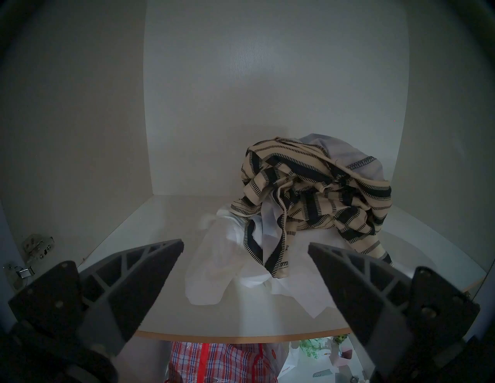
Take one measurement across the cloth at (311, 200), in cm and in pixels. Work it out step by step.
Real size ≈ 20.4 cm
Endpoints: (237, 215), (389, 186)
Size in the image = √((389 − 237)² + (215 − 186)²) = 155 px
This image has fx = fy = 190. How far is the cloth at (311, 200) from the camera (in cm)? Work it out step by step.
Depth = focal length × real size / size in the image = 190 × 20.4 / 155 = 25.0 cm
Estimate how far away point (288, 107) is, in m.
0.615
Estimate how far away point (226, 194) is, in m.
0.711
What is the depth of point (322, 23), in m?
0.521
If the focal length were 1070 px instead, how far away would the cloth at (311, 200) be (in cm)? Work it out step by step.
Depth = focal length × real size / size in the image = 1070 × 20.4 / 155 = 140.8 cm
